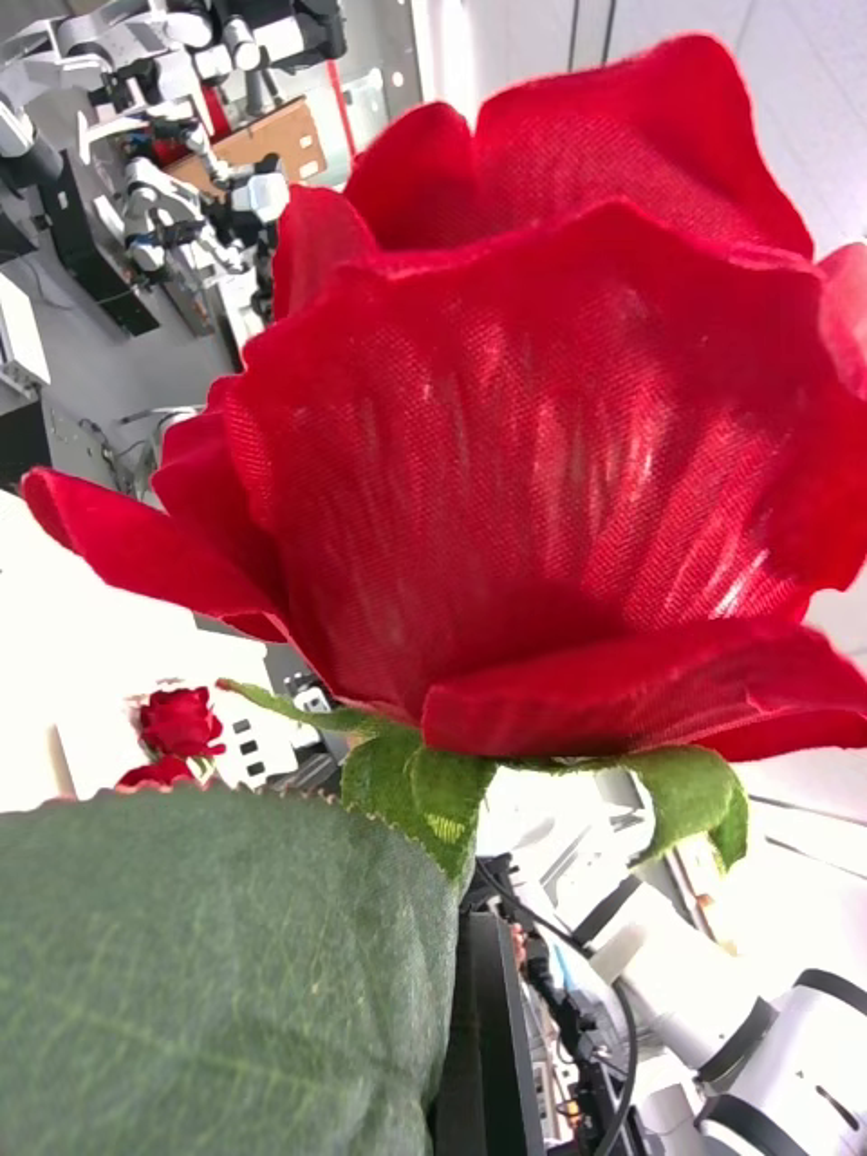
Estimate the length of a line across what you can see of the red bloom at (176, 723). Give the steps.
True span ≈ 7.3 cm
Edges: (139, 727), (217, 720)
Span in the image = √((217 - 139)² + (727 - 720)²) = 78 px
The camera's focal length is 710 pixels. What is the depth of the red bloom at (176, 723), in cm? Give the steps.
Distance from the camera = focal length · true span / span in the image = 710 · 7.3 / 78 = 66.4 cm
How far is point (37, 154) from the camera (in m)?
2.363
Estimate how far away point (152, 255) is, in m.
3.559
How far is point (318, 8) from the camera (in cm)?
211.1
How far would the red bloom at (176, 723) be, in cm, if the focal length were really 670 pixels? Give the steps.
Distance from the camera = focal length · true span / span in the image = 670 · 7.3 / 78 = 62.7 cm
